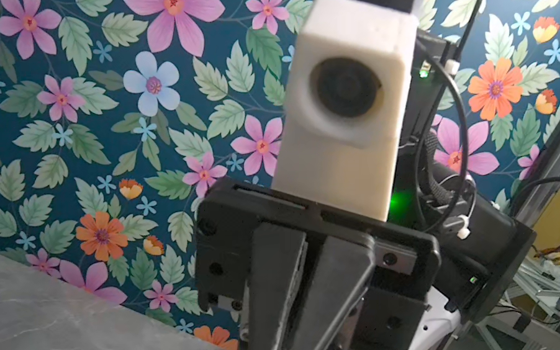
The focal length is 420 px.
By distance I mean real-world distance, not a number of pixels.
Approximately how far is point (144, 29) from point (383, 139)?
24.66 inches

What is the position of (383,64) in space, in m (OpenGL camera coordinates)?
(0.032, 0.030, -0.131)

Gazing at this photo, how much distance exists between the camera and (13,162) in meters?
0.75

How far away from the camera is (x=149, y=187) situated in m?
0.75

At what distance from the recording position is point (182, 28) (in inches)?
27.27

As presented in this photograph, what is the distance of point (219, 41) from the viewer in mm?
693

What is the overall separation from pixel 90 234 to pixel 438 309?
0.61m

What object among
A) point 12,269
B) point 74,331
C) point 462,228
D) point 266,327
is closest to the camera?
point 266,327

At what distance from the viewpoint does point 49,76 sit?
2.358 ft

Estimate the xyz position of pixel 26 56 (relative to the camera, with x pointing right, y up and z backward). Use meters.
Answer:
(-0.384, 0.161, -0.714)

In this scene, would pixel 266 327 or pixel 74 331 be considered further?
pixel 74 331

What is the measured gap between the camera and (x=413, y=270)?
0.573 feet

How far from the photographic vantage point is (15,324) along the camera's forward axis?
593 mm

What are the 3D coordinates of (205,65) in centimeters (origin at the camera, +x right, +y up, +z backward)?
(-11.3, 15.2, -70.1)

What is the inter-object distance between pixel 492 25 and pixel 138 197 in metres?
0.63

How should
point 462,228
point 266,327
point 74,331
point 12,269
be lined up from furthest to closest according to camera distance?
point 12,269 → point 74,331 → point 462,228 → point 266,327

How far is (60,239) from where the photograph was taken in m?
0.77

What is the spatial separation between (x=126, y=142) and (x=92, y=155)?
0.205 ft

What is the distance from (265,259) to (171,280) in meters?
0.68

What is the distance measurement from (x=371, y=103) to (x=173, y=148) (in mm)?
626

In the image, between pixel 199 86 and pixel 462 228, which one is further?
pixel 199 86

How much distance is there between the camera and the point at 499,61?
670 millimetres
